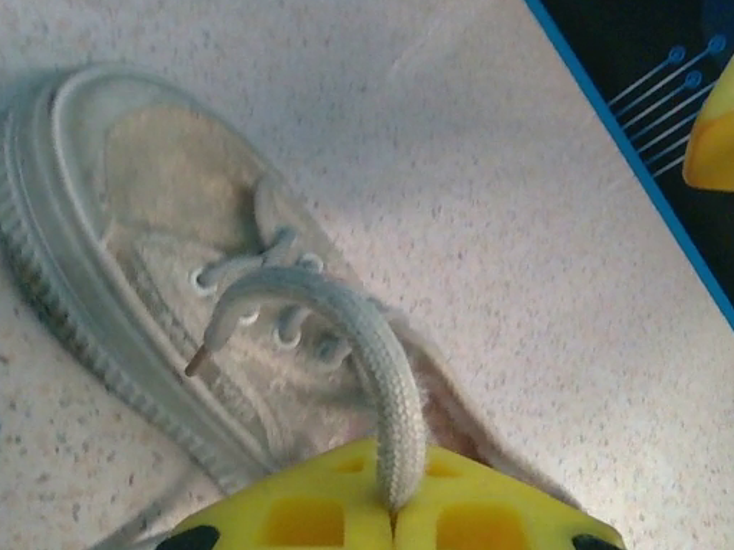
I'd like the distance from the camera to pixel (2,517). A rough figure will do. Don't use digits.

one hundred fifty-nine millimetres

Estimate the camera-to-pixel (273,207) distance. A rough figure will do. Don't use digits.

two hundred nine millimetres

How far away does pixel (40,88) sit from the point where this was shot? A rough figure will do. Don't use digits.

one hundred seventy-eight millimetres

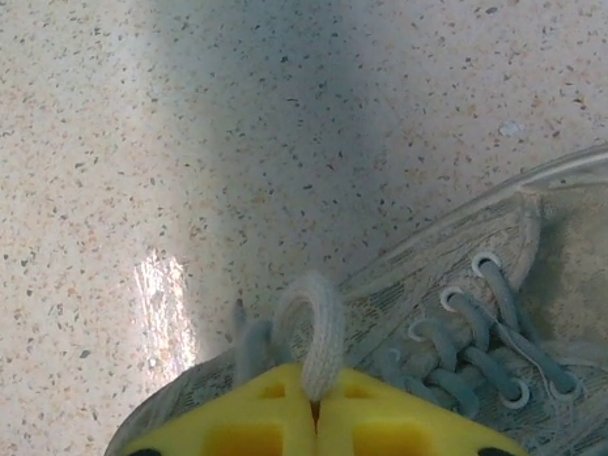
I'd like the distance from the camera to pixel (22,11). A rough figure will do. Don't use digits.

three hundred twenty-two millimetres

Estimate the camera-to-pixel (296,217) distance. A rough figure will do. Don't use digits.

two hundred forty millimetres

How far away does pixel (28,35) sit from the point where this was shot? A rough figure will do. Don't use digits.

three hundred fifteen millimetres

